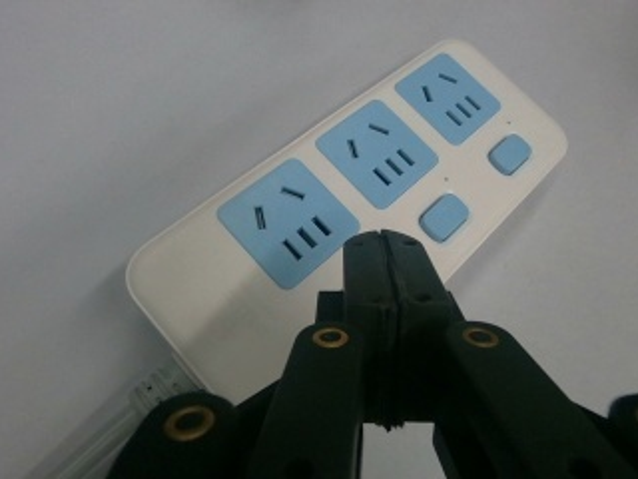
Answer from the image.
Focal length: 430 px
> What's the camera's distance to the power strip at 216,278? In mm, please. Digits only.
129
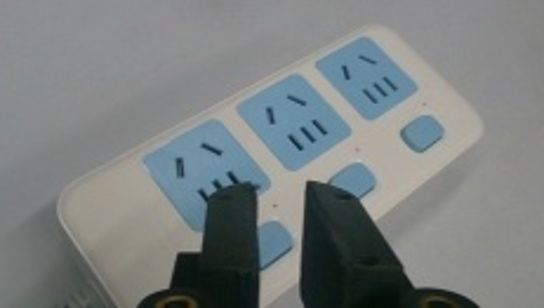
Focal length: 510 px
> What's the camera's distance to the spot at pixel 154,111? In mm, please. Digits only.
220
